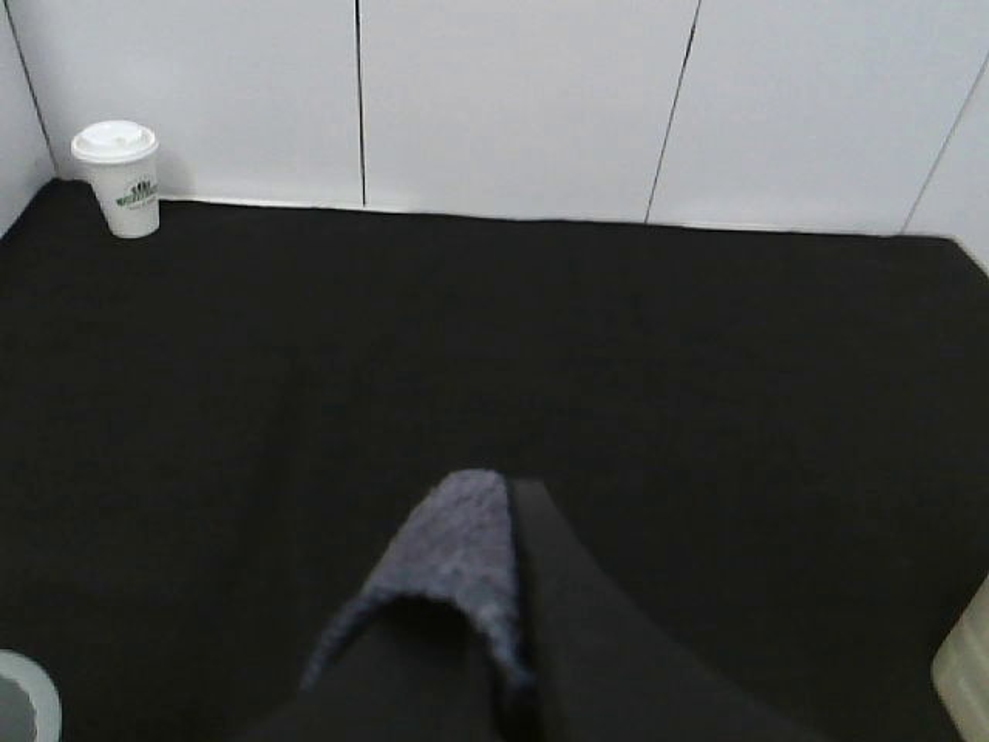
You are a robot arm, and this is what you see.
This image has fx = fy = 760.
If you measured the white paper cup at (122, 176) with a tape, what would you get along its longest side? 13.8 centimetres
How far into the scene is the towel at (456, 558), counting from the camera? 9.2 centimetres
